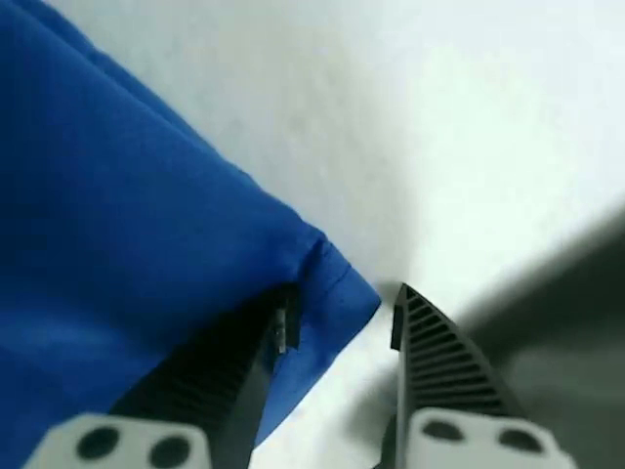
### 40 mm — is point (357, 40) closer than that to the camera?
no

### 50 mm — is point (100, 439) closer than that to the camera?
no

### 67 mm — is point (279, 398) closer than that to the camera?
no

